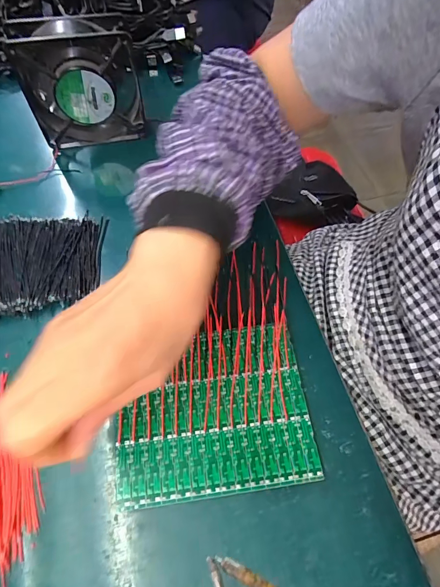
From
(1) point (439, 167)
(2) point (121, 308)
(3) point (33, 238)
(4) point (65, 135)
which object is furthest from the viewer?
(4) point (65, 135)

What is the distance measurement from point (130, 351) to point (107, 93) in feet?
1.091

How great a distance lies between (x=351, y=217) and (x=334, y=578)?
563 millimetres

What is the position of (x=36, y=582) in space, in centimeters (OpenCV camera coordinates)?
(-12.4, 19.5, 23.3)

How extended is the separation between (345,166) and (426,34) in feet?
3.706

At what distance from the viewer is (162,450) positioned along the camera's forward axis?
10.28 inches

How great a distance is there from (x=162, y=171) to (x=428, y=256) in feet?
0.629

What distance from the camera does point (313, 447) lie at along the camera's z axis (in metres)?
0.261

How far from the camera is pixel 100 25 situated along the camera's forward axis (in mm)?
351

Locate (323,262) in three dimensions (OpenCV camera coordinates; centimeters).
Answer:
(12.8, -3.8, 42.3)

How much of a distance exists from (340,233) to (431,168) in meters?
0.248

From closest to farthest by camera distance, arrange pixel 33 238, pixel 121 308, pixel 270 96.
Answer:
pixel 121 308 < pixel 270 96 < pixel 33 238

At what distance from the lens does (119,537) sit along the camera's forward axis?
245mm

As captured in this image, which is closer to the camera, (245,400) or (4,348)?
(245,400)

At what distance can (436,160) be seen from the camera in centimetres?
21.6

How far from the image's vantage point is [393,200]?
1.310 m

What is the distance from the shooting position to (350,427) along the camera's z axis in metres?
0.280

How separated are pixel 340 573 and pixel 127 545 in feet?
0.489

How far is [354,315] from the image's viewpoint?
36.7 centimetres

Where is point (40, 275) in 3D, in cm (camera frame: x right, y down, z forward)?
(-17.0, -1.6, 32.7)

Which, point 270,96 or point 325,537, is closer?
point 325,537

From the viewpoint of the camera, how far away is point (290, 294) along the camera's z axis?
337mm
